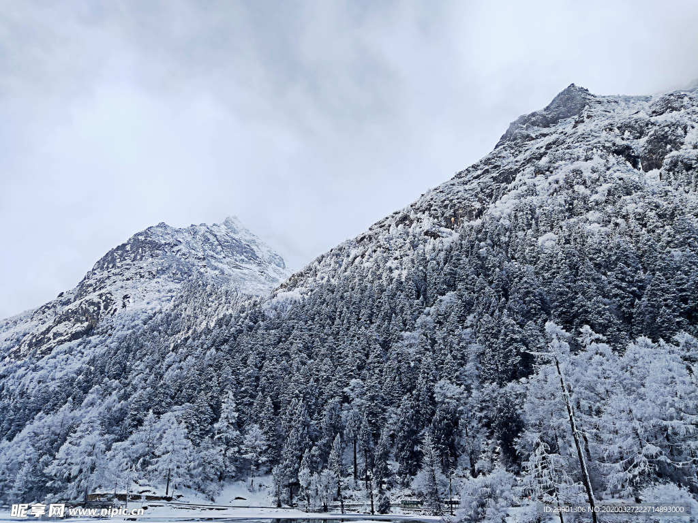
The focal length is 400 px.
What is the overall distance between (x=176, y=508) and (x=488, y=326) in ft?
190

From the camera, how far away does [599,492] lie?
35.5 meters

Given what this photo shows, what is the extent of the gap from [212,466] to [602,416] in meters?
57.3

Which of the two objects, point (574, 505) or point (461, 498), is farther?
point (461, 498)

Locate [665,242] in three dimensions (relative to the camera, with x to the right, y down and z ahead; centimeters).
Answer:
(6224, -382, 7906)

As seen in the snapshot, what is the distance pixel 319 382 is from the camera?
79.9m

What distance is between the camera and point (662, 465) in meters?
35.4

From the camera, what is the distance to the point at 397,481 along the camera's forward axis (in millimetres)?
60750

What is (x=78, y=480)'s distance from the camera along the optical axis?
190 feet

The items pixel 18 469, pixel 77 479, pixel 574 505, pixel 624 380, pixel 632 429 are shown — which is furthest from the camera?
pixel 18 469

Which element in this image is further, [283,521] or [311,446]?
[311,446]

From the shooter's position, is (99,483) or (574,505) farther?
(99,483)

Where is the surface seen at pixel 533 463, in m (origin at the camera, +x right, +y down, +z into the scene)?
(15.09, 16.54, 32.91)

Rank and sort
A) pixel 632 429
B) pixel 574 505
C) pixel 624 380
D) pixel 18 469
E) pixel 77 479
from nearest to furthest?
pixel 574 505 → pixel 632 429 → pixel 624 380 → pixel 77 479 → pixel 18 469

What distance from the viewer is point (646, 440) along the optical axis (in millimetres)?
36000

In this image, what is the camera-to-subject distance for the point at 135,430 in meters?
78.5

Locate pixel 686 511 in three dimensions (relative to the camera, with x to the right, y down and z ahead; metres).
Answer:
(23.32, 17.29, 27.83)

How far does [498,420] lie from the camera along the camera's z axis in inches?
2227

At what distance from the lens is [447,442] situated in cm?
5897

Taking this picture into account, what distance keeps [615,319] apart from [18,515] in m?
88.6

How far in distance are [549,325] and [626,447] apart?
33.3m

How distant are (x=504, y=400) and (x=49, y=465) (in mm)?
72588

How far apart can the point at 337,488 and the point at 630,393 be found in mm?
39833
